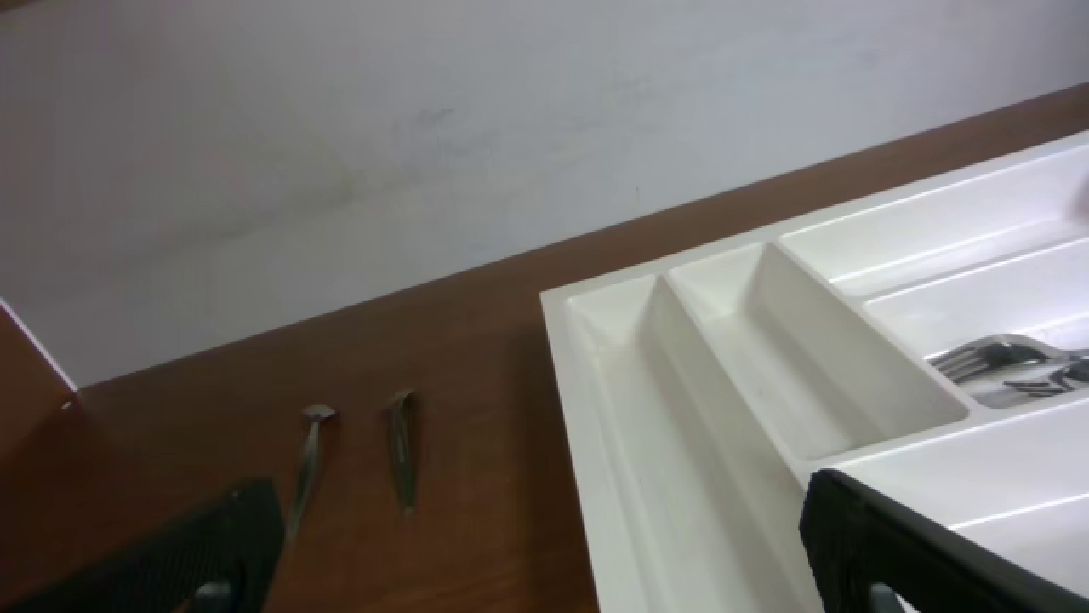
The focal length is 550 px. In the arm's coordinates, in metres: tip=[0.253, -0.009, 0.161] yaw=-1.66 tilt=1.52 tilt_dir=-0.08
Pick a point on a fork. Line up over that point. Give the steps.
Fork: pixel (996, 351)
Spot straight below the gripper: below the picture
Offset right in the picture ≈ 0.222 m
Offset up in the picture ≈ 0.196 m
Picture right, in the arm's axes = (cos(yaw), sin(yaw)) = (cos(-1.66), sin(-1.66)) = (-0.089, -0.996)
Picture up, in the arm's axes = (-sin(yaw), cos(yaw)) = (0.996, -0.089)
Move = offset right · picture right + offset up · picture up = 0.222 · (-0.089, -0.996) + 0.196 · (0.996, -0.089) = (0.175, -0.239) m
New position = tip + move = (0.253, -0.009) + (0.175, -0.239) = (0.428, -0.248) m
Distance to move = √(0.175² + (-0.239)²) = 0.296 m
Lined up to begin with (within 0.02 m)? 0.296 ≥ 0.02, so no
